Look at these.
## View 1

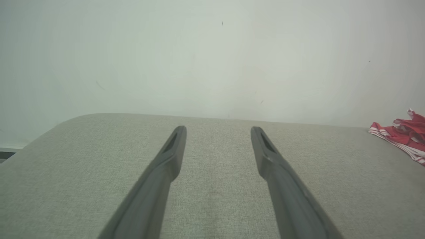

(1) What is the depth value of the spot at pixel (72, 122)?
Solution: Approximately 37.9 cm.
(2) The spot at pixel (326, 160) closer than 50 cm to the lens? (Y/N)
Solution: Y.
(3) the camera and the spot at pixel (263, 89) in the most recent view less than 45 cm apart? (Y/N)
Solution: N.
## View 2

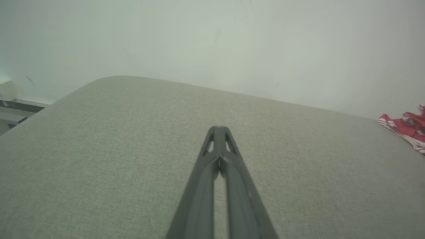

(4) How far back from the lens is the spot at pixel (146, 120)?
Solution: Approximately 28.6 cm.
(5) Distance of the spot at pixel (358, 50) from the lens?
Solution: Approximately 56.5 cm.
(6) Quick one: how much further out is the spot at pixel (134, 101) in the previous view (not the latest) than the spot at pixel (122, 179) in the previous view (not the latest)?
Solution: Approximately 35.1 cm.
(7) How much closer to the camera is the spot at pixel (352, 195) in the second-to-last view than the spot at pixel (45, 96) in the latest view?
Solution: 45.6 cm.
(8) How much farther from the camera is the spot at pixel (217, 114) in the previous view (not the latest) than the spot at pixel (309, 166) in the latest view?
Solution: 37.7 cm.
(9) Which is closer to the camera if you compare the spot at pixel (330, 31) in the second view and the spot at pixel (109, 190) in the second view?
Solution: The spot at pixel (109, 190) in the second view.
